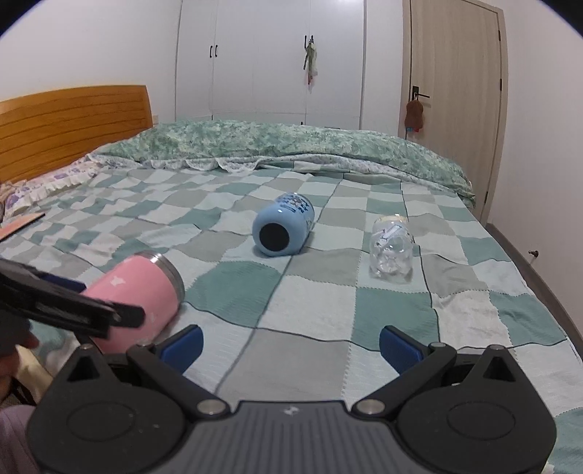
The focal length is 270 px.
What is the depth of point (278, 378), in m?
0.219
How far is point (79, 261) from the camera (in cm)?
34.9
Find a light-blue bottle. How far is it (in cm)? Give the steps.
Location: (282, 226)
Opposite edges: (259, 211), (307, 237)
Span in the image = sqrt((307 - 259)^2 + (237 - 211)^2) = 55 px
True span: about 8.0 cm
Distance from the camera = focal length * true span / span in the image = 270 * 8.0 / 55 = 39.3 cm
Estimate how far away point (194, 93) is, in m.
2.013
